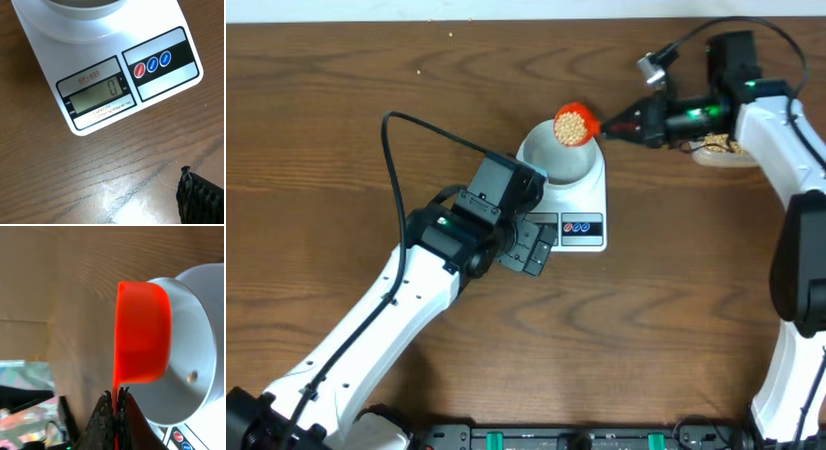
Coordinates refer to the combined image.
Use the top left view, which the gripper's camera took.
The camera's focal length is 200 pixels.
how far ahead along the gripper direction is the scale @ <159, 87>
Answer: 12.8 cm
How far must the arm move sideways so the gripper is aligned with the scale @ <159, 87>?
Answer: Right 7.6 cm
